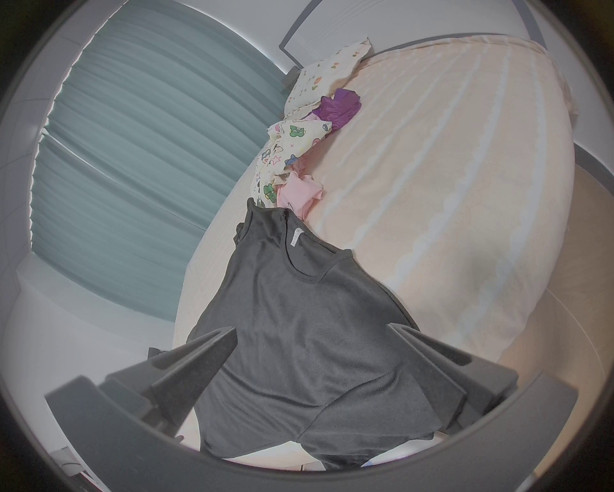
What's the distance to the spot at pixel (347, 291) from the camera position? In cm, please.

17.8 centimeters.

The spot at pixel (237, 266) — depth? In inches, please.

16.1 inches.

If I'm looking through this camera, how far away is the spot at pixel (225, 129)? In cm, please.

118.9 centimeters.

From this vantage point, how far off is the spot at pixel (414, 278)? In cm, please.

14.0 centimeters.

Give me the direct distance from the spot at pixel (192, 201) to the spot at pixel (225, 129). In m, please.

0.744 meters.

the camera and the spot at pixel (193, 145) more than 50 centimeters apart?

Yep.

